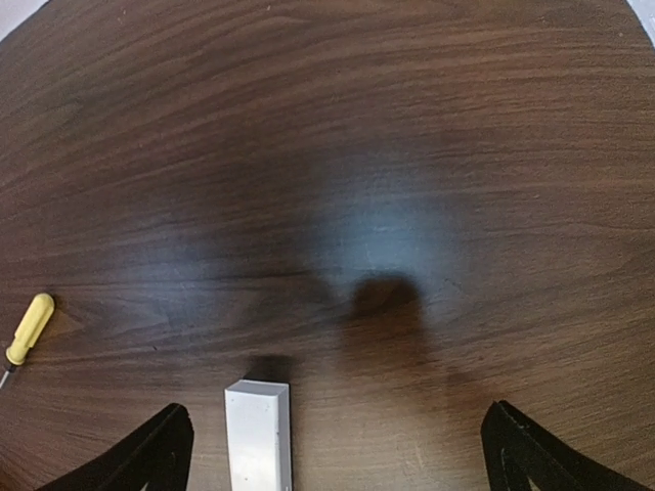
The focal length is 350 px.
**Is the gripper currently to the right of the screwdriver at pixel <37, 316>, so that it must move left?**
yes

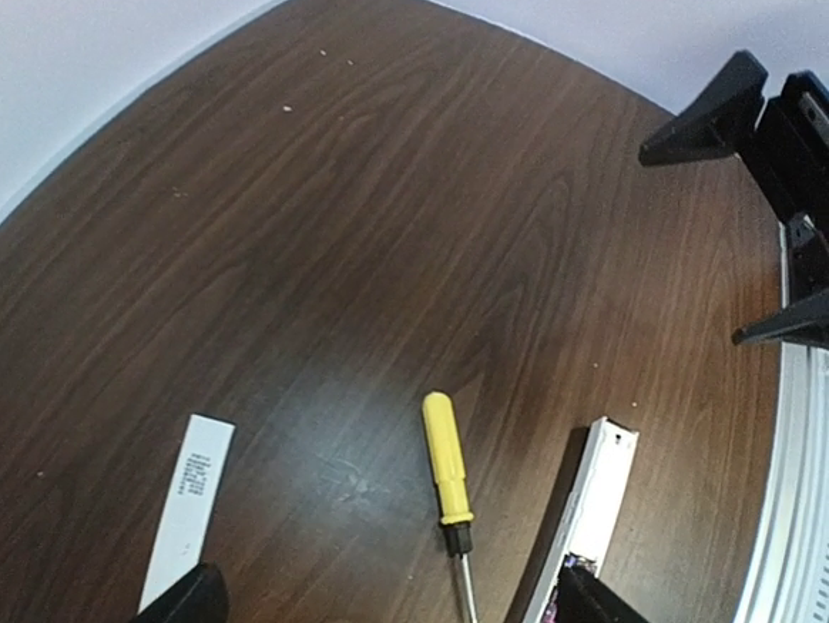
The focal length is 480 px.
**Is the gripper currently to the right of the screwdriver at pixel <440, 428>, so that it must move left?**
no

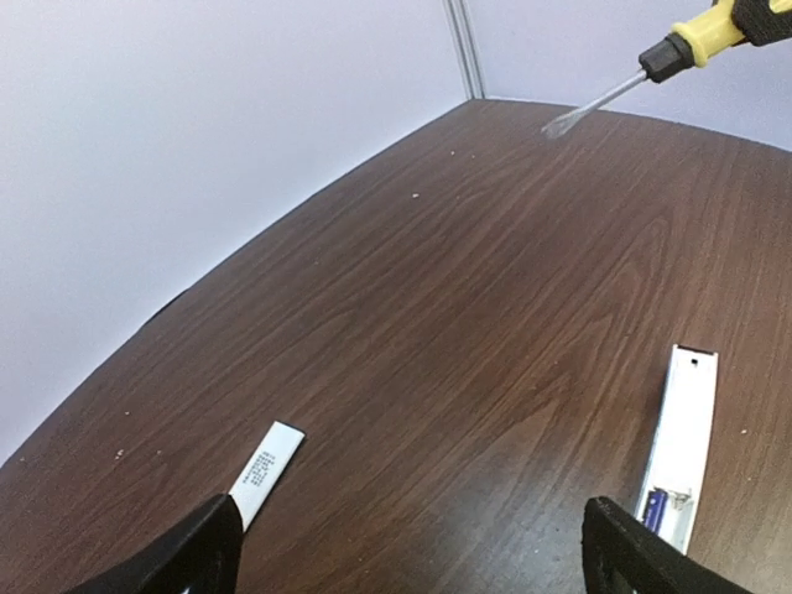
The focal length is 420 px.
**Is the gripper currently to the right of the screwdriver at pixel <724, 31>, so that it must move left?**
no

